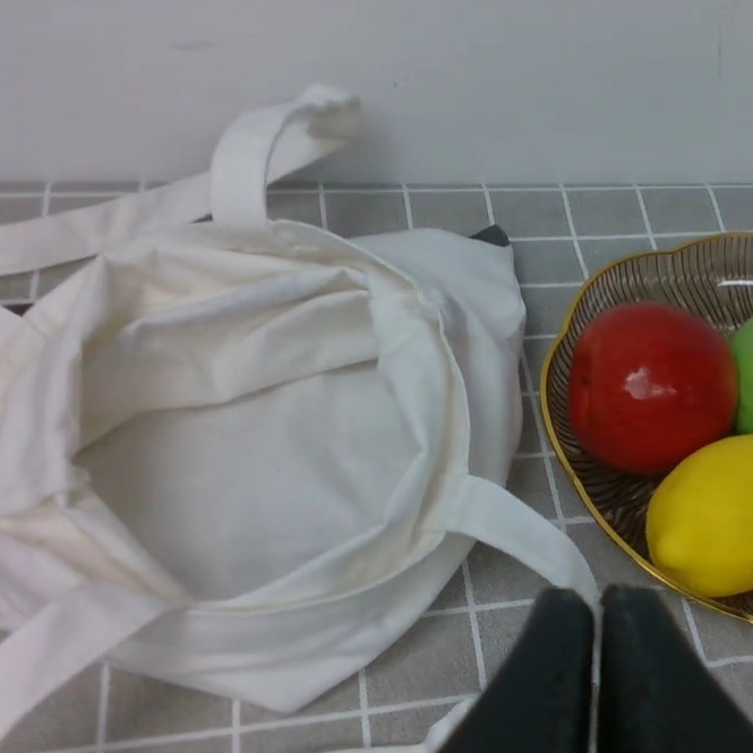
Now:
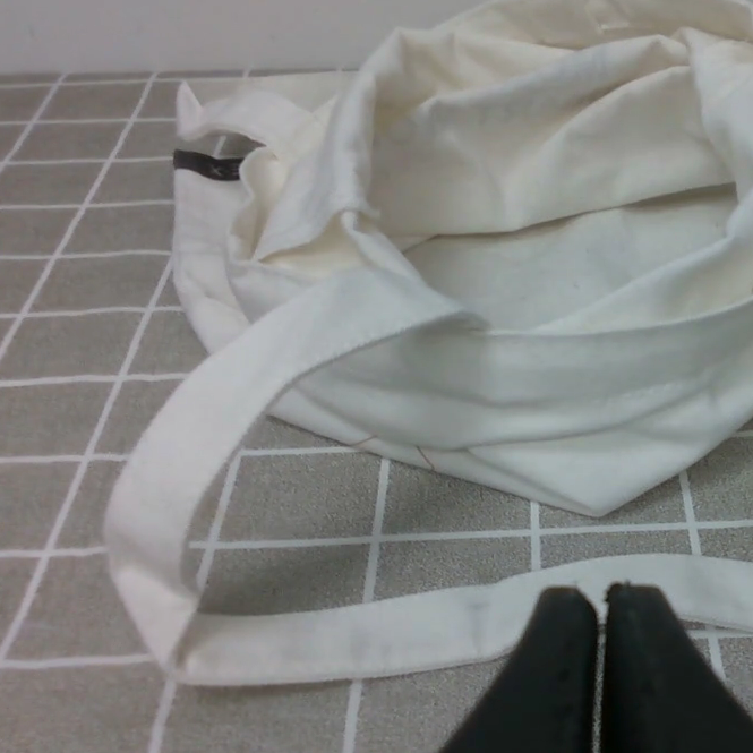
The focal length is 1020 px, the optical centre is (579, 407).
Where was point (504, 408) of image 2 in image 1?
[205, 650]
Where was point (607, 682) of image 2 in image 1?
on the gripper
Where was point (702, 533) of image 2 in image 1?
[372, 719]
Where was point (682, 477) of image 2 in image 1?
[359, 672]
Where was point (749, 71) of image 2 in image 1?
[415, 326]
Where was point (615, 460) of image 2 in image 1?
[300, 675]
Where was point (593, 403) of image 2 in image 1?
[279, 645]
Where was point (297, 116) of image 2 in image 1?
[8, 323]
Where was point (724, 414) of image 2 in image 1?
[389, 629]
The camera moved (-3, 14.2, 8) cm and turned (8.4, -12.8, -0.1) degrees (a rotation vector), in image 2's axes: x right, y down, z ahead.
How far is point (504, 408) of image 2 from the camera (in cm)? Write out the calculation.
Match in image 1: (205, 650)
Lens distortion: small
Corrected for the turn = (205, 650) rotated by (-8.4, 12.8, 0.1) degrees = (437, 797)
Disparity in y = 797 - 408 = 389 px
Pixels from centre = 797 - 407 = 390 px
Depth = (focal length × move down - pixels from centre × move ahead) / disparity = (1020 × 14.2 - 390 × 8) / 389 = (14484 - 3120) / 389 = 11364 / 389 = 29.2 cm
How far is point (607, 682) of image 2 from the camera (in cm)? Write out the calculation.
Match in image 1: it moves with the camera, so can't triangulate
Depth ≈ 10.3 cm
